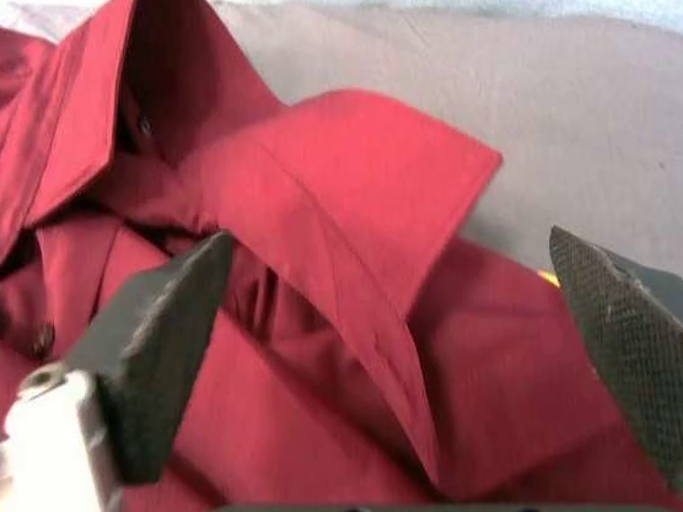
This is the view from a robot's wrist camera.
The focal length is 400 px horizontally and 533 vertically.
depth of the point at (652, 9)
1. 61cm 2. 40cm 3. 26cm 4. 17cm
3.
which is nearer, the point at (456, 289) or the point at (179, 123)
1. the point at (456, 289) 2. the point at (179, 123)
1.
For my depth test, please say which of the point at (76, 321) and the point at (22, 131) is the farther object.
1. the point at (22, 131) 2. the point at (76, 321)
1.
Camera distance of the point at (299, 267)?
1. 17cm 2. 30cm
1.
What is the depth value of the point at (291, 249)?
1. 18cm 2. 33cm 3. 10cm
1.
